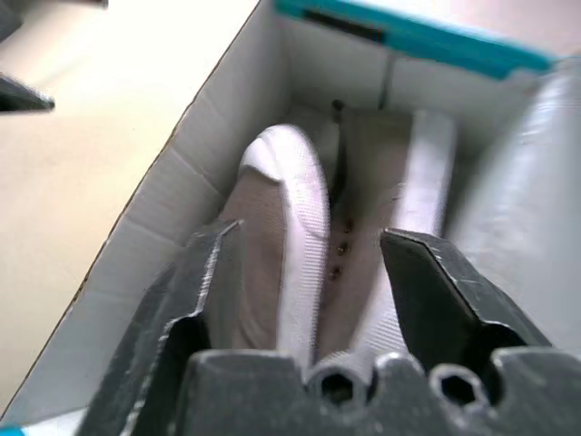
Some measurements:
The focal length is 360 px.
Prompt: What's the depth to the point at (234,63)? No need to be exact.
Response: Approximately 7 inches.

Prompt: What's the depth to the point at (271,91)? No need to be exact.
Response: Approximately 8 inches.

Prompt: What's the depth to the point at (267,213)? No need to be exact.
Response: Approximately 6 inches.

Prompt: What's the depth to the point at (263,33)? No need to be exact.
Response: Approximately 7 inches.

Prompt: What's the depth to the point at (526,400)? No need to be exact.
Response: Approximately 2 inches.

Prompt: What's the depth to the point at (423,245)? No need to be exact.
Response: Approximately 3 inches.

